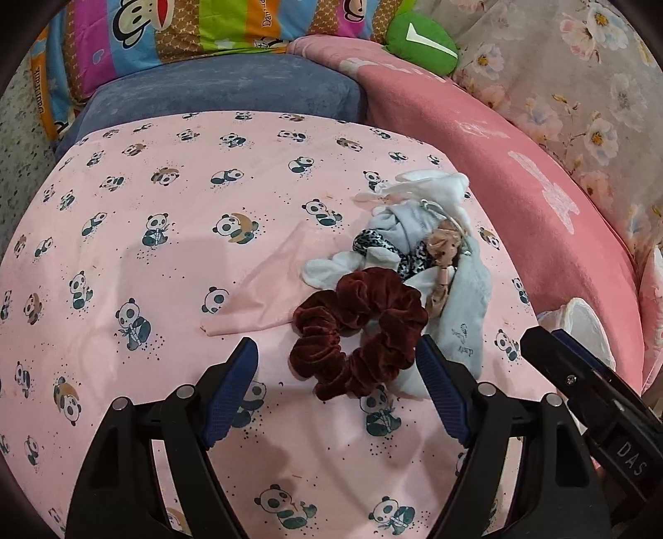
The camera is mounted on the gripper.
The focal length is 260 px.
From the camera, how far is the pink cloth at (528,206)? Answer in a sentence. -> The distance from the camera to the pink cloth at (528,206) is 34.5 cm.
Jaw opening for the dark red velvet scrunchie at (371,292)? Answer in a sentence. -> The true width of the dark red velvet scrunchie at (371,292) is 8.3 cm.
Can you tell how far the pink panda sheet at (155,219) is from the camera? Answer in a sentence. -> The camera is separated from the pink panda sheet at (155,219) by 17.4 cm.
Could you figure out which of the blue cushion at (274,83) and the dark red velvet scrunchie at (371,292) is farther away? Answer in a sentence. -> Measured from the camera, the farther of the blue cushion at (274,83) and the dark red velvet scrunchie at (371,292) is the blue cushion.
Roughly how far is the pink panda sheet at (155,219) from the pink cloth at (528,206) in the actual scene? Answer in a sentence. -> Measured point to point, the pink panda sheet at (155,219) and the pink cloth at (528,206) are 52.4 cm apart.
